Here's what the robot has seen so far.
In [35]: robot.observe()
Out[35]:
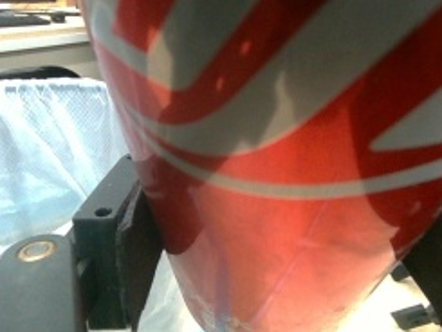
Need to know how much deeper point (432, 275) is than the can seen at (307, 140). about 39 mm
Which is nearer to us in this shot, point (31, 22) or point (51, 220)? point (51, 220)
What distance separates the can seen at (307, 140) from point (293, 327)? about 56 mm
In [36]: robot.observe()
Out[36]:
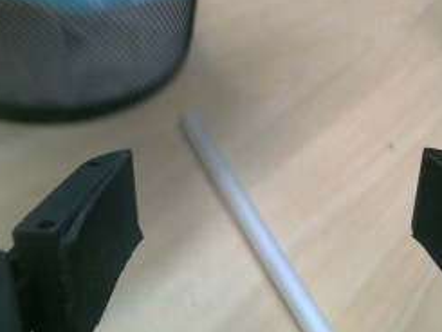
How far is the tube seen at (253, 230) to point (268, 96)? about 113 mm
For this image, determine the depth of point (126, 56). about 239 mm
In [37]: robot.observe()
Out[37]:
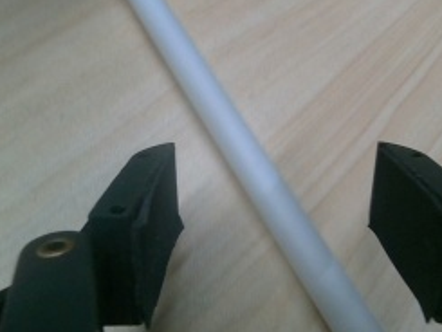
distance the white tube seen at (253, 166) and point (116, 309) about 70 mm
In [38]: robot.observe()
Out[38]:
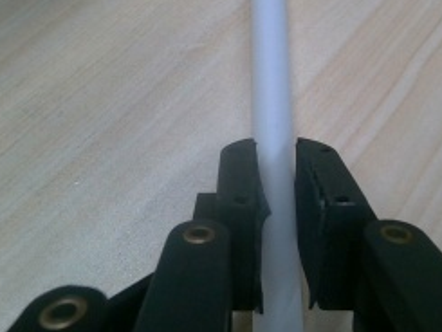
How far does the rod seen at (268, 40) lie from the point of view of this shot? about 124 mm
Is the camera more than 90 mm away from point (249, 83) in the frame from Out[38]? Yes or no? yes
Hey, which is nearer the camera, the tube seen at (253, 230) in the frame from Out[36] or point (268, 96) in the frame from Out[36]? the tube seen at (253, 230) in the frame from Out[36]
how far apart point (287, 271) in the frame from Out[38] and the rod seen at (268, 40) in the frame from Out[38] about 73 mm
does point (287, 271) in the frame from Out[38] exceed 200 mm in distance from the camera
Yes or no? no
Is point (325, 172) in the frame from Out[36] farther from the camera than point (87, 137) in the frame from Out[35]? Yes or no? no
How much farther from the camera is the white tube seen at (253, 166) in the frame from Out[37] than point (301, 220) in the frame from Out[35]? 76 mm
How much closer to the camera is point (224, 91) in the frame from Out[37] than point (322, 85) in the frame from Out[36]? 162 mm
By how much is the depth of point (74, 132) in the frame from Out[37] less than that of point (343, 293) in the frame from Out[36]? 74 mm
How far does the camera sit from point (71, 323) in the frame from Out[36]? about 71 mm
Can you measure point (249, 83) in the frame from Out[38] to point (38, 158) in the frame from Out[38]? about 69 mm
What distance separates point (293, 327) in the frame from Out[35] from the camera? about 85 mm
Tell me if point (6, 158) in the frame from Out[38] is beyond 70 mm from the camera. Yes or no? yes
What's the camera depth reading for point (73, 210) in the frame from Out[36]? about 73 mm
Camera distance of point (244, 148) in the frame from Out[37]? about 134 mm
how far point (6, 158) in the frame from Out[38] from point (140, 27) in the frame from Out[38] about 62 mm
